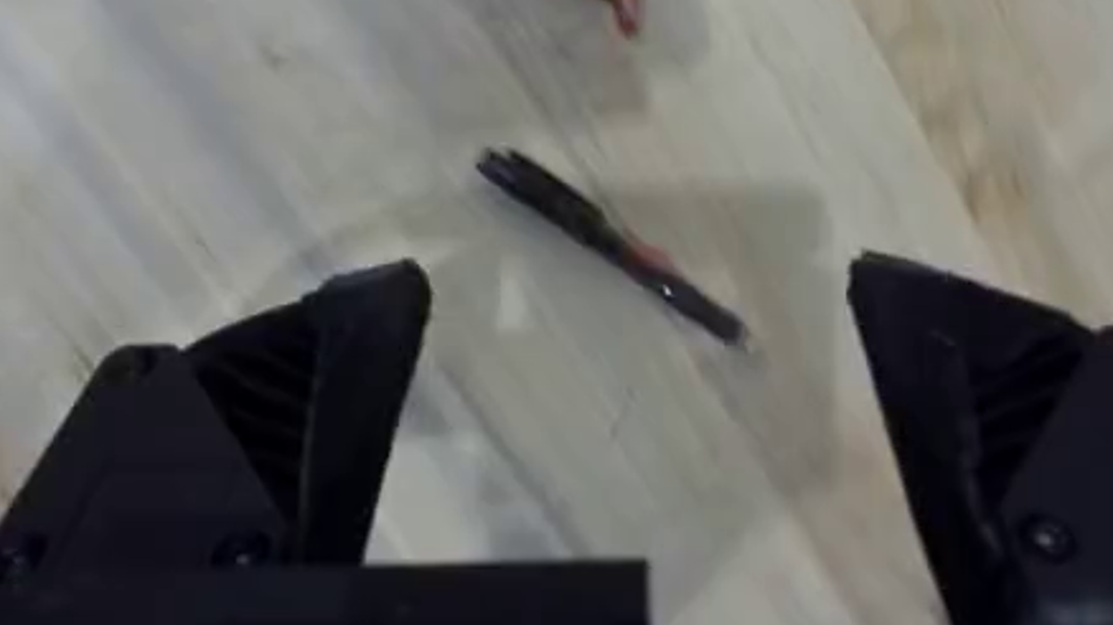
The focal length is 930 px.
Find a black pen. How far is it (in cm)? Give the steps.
Location: (512, 171)
Edge pixels: (484, 152), (747, 334)
Apparent span = sqrt((747 - 484)**2 + (334 - 152)**2) = 320 px
Actual span ~ 13.2 cm
Depth = focal length * actual span / apparent span = 930 * 13.2 / 320 = 38.4 cm
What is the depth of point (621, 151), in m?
0.381
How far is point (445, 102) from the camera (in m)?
0.368
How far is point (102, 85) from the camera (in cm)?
34.7
